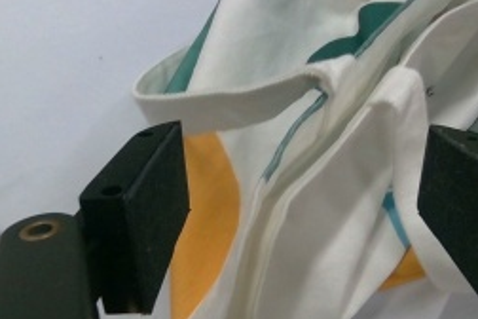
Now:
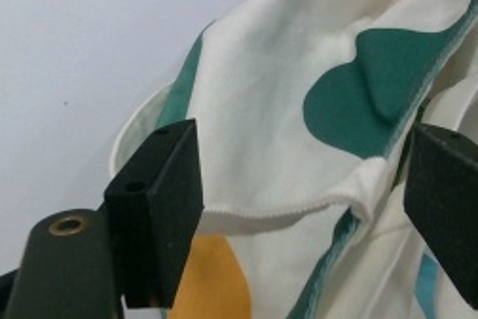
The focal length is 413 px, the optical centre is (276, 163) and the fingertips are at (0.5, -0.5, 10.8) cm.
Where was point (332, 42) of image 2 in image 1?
[339, 20]
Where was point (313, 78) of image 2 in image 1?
[317, 46]
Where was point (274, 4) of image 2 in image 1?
out of view
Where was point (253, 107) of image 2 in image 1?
[260, 57]
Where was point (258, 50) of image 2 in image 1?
[268, 9]
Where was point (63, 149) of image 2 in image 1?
[94, 93]
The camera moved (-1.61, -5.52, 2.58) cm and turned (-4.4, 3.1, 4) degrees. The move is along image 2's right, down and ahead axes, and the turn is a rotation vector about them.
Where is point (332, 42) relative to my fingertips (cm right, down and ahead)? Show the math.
Match in image 1: (339, 20)
Lens distortion: small
Without the rotation = (339, 20) rotated by (4.4, -3.1, -4) degrees = (306, -19)
Shift in y = -19 - 42 = -61 px
Pixels from centre = -19 - 163 = -182 px
Depth = (focal length × move down - pixels from centre × move ahead) / shift = (413 × (-5.52) - (-182) × 2.58) / (-61) = (-2279.76 - (-469.56)) / (-61) = -1810.2 / (-61) = 29.7 cm
Right of the camera = (x - centre x) × depth / focal length = (332 - 276) × 29.7 / 413 = 4.0 cm
Down from the camera = (y - centre y) × depth / focal length = (42 - 163) × 29.7 / 413 = -8.7 cm
Offset = (right, down, depth) - fingertips = (4.0, -8.7, 29.7) - (0.5, -0.5, 10.8) = (3.5, -8.2, 18.9) cm
If I closed now, would that point be between the fingertips? no
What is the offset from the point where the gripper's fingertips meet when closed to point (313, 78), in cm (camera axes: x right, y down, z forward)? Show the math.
Match in image 1: (317, 46)
Lens distortion: small
Without the rotation = (317, 46) rotated by (4.4, -3.1, -4) degrees = (286, 10)
Shift in y = 10 - 78 = -68 px
Pixels from centre = 10 - 163 = -153 px
Depth = (focal length × move down - pixels from centre × move ahead) / shift = (413 × (-5.52) - (-153) × 2.58) / (-68) = (-2279.76 - (-394.74)) / (-68) = -1885.02 / (-68) = 27.7 cm
Right of the camera = (x - centre x) × depth / focal length = (313 - 276) × 27.7 / 413 = 2.5 cm
Down from the camera = (y - centre y) × depth / focal length = (78 - 163) × 27.7 / 413 = -5.7 cm
Offset = (right, down, depth) - fingertips = (2.5, -5.7, 27.7) - (0.5, -0.5, 10.8) = (2.0, -5.2, 16.9) cm
If I closed now, would that point be between the fingertips? no
